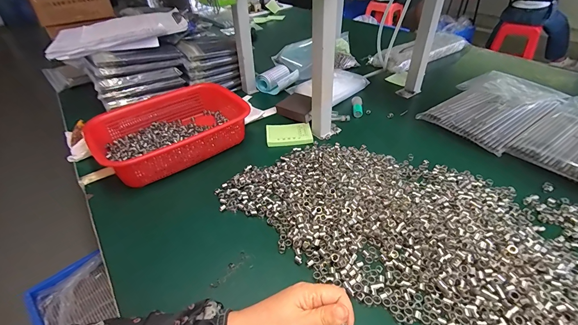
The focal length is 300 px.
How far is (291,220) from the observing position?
450mm

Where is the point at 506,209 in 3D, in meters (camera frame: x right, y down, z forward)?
(0.335, 0.073, 0.459)

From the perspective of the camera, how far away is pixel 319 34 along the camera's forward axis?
509 millimetres

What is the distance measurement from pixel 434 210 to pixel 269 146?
0.329 m

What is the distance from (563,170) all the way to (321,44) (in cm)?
48.4

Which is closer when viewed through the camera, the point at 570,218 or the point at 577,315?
the point at 577,315

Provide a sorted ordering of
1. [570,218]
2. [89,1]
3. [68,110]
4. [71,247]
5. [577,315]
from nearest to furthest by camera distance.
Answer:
[577,315] < [570,218] < [68,110] < [89,1] < [71,247]

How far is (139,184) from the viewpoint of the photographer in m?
0.530

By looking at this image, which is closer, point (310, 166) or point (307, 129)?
point (310, 166)

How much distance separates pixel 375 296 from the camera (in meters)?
0.357

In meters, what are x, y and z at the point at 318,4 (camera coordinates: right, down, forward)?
(0.048, -0.256, 0.481)

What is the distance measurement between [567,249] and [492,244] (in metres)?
0.112

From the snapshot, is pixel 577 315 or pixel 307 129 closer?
pixel 577 315

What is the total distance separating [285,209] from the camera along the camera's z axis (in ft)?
1.537

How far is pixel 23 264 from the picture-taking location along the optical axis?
1637 millimetres

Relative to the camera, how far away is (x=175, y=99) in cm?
67.7

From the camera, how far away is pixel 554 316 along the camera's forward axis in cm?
31.7

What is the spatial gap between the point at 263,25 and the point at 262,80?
100.3 centimetres

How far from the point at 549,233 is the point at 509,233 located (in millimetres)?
73

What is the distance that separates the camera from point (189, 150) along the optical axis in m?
0.542

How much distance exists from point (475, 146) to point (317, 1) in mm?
420

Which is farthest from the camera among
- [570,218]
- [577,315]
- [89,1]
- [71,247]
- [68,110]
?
[71,247]

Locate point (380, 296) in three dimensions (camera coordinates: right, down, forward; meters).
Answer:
(0.109, 0.161, 0.356)
